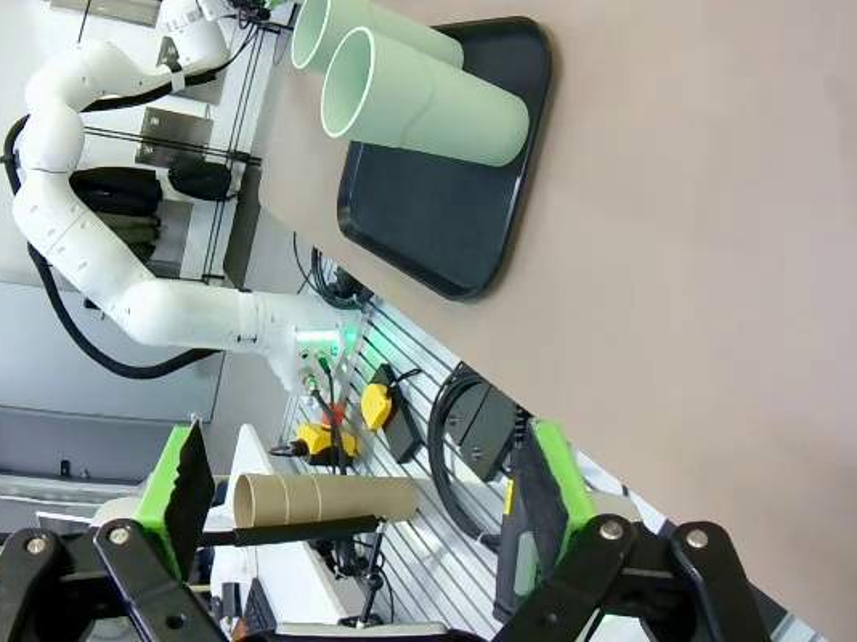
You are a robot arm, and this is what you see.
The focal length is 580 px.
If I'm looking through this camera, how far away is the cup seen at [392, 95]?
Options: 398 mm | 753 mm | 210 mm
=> 398 mm
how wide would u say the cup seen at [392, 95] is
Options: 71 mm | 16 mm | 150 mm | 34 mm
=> 71 mm
